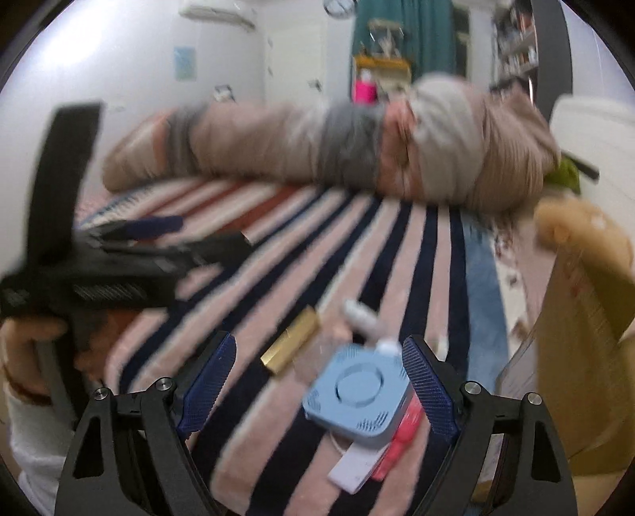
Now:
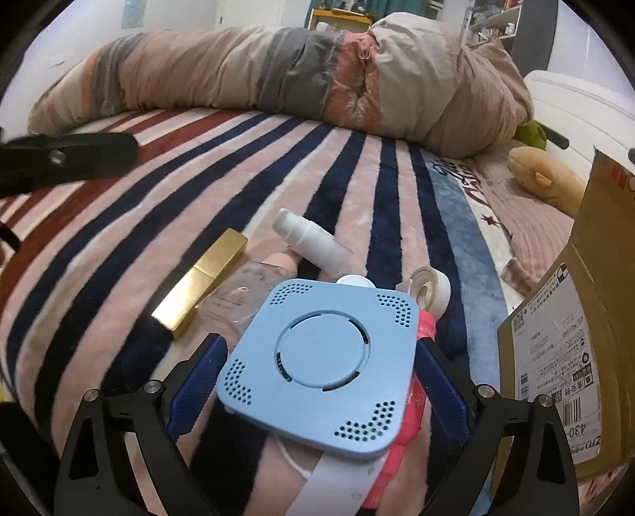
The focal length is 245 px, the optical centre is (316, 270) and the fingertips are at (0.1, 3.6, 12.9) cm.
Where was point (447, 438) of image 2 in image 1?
[437, 439]
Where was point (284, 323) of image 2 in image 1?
[341, 370]
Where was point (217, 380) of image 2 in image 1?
[303, 399]
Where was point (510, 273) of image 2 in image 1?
[518, 330]
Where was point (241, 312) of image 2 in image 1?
[318, 363]
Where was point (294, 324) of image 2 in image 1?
[347, 372]
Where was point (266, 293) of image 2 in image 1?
[333, 353]
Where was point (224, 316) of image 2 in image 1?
[309, 365]
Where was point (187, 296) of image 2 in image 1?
[284, 351]
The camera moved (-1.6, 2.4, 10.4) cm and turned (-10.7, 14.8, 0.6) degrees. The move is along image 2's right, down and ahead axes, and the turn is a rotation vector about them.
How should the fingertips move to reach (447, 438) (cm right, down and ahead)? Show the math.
Match in image 1: (437, 439)
Lens distortion: too large to triangulate
Depth ≈ 11.2 cm
Right of the camera ≈ 8.3 cm
Down from the camera ≈ 10.7 cm
Offset = (right, down, depth) − fingertips = (8.3, 10.7, 11.2) − (0.1, 3.6, 12.9) = (8.2, 7.1, -1.7) cm
Between the fingers? no
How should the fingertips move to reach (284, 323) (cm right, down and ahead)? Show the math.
Match in image 1: (341, 370)
Lens distortion: small
With the camera's turn undone = (341, 370) rotated by (10.7, -14.8, -0.6) degrees = (278, 320)
Parallax in x = 278 − 284 = -6 px, too small to triangulate
Depth ≈ 11.4 cm
Right of the camera = (x − centre x) × depth ÷ focal length = (284 − 316) × 11.4 ÷ 245 = -1.5 cm
Down from the camera = (y − centre y) × depth ÷ focal length = (323 − 270) × 11.4 ÷ 245 = 2.5 cm
Offset = (right, down, depth) − fingertips = (-1.5, 2.5, 11.4) − (0.1, 3.6, 12.9) = (-1.6, -1.1, -1.5) cm
Between the fingers? maybe
